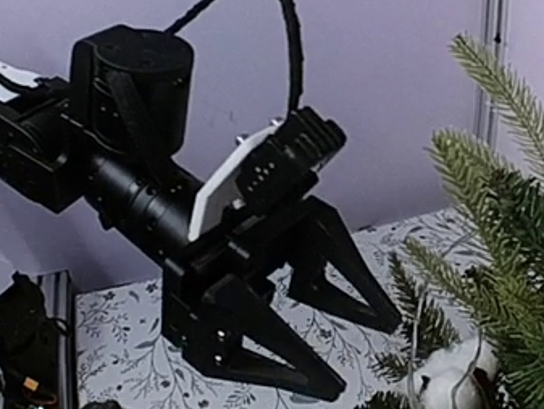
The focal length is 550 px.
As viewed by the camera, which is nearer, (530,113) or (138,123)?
(530,113)

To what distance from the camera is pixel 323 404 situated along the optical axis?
0.580 meters

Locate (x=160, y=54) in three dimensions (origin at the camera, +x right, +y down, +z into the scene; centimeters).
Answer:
(-6.3, -8.1, 29.3)

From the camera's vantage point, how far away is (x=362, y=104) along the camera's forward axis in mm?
833

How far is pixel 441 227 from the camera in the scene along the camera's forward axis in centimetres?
85.2

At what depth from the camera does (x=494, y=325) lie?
240mm

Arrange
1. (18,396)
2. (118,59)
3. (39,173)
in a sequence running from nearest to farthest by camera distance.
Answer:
(118,59) < (39,173) < (18,396)

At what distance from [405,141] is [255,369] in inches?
26.89

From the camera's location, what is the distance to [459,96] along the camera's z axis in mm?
877

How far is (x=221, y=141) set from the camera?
797 mm

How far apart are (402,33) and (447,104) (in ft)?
0.524

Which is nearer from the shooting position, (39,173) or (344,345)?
(39,173)

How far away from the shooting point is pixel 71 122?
0.321 meters

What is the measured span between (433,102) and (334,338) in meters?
0.433

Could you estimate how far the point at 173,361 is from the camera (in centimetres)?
65.4

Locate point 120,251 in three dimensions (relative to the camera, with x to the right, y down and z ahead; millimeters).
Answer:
(-236, 74, 836)

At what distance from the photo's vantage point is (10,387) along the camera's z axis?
589mm

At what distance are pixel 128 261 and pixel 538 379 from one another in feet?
2.425

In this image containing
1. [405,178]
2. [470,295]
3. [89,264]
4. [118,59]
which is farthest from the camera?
[405,178]

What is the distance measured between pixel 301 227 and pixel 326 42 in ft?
1.715

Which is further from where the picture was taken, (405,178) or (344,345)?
(405,178)

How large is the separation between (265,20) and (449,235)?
1.409ft

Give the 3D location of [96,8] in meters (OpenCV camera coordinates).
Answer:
(-0.232, -0.245, 0.656)
